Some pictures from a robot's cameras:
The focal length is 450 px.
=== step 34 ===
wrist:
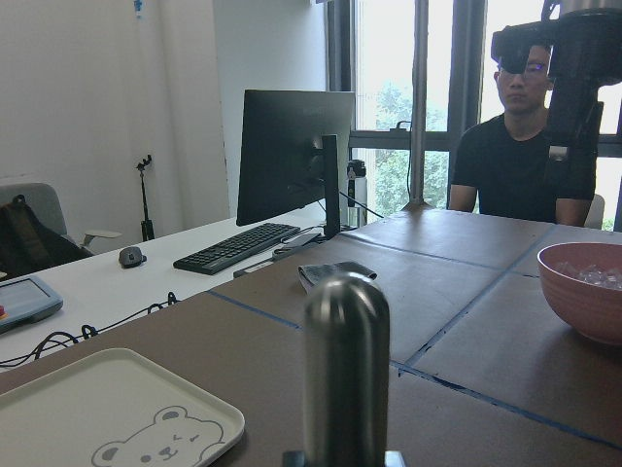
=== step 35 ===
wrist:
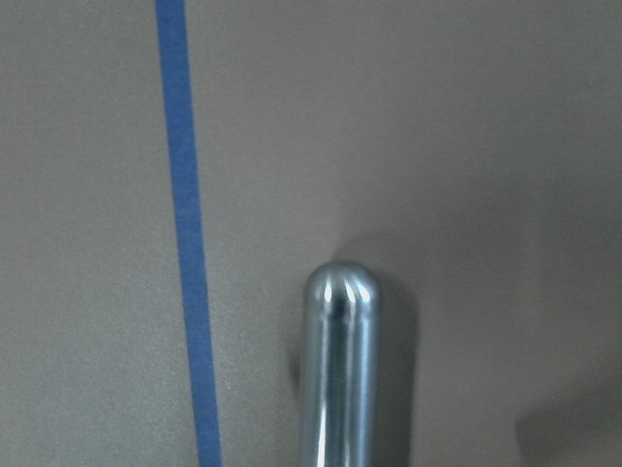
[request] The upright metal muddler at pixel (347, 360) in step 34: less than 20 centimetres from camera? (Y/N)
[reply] Y
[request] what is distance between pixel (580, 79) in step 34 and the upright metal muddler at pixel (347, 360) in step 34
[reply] 48.0 centimetres
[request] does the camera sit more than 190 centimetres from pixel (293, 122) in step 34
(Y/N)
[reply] N
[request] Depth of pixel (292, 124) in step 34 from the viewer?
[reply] 114.7 centimetres
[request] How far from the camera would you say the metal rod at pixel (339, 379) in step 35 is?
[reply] 13.2 centimetres
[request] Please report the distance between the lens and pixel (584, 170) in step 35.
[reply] 12.5 centimetres
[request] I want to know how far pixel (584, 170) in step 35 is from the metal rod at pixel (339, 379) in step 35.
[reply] 9.0 centimetres
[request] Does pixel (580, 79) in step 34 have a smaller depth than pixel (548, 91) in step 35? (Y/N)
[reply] N
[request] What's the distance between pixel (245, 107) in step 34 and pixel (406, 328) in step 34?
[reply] 60.7 centimetres
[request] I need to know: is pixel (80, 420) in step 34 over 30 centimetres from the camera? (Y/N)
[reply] Y
